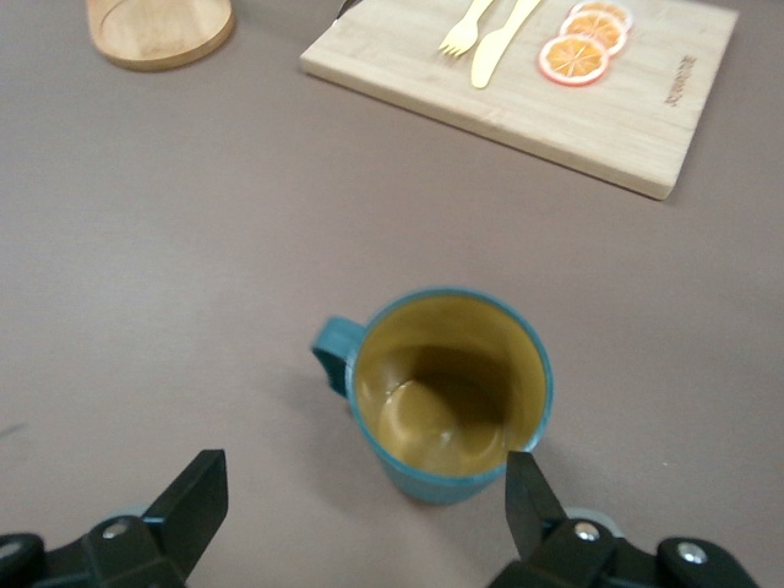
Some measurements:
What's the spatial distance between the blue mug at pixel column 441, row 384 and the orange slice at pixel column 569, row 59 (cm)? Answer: 31
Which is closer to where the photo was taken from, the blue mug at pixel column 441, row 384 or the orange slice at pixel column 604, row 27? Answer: blue mug
